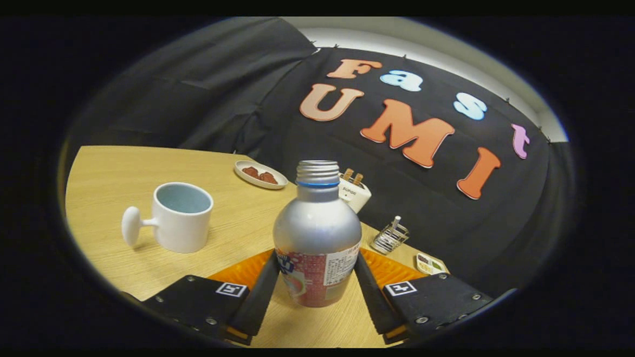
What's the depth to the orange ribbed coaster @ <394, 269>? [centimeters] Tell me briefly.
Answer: The distance from the camera to the orange ribbed coaster @ <394, 269> is 9.7cm.
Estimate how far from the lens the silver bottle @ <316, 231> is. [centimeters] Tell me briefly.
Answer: The camera sees the silver bottle @ <316, 231> at a depth of 9.8cm.
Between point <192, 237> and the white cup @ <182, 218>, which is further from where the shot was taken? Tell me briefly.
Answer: Looking at the white cup @ <182, 218> and point <192, 237>, the one further back is point <192, 237>.
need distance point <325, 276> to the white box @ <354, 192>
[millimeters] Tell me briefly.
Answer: Going straight from point <325, 276> to the white box @ <354, 192> covers 385mm.
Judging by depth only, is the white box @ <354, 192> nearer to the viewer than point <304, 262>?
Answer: no
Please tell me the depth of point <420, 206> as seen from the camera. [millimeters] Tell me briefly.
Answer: The camera is separated from point <420, 206> by 667mm.
